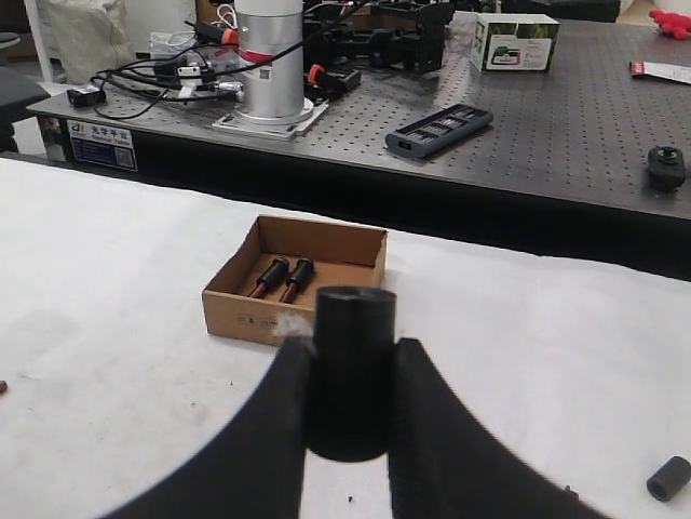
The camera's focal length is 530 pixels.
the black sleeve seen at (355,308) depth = 10.9 cm
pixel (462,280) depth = 58.4 cm
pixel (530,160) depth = 72.4 cm
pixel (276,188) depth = 76.2 cm
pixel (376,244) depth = 57.9 cm
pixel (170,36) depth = 109.9 cm
